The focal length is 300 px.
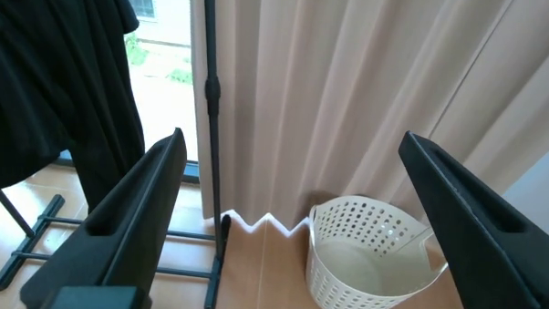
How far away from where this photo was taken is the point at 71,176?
1343 mm

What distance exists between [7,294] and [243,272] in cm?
80.0

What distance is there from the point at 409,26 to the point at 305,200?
28.58 inches

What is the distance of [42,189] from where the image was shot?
1.274 metres

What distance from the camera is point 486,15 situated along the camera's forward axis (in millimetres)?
654

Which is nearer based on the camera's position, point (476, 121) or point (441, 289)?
point (476, 121)

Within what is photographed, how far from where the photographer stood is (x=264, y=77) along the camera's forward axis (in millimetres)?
838

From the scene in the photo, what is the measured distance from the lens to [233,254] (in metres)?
1.179

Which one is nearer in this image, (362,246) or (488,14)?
(488,14)

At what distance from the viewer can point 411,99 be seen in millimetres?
844

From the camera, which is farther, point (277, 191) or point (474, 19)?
point (277, 191)

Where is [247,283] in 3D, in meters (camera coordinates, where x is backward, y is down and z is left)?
(-1.109, 0.492, 0.099)

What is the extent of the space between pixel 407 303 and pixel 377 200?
41.6 centimetres

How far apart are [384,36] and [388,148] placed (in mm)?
388

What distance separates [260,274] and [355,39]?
35.15 inches

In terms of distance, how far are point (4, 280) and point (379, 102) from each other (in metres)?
1.374

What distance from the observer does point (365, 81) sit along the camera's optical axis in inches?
32.80

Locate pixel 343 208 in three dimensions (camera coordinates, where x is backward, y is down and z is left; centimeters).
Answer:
(-119.1, 21.9, -28.2)

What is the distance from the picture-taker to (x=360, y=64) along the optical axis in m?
0.787

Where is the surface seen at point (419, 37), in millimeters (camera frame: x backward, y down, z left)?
(-720, -286, -356)

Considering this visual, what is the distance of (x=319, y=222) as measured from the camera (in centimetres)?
118.5
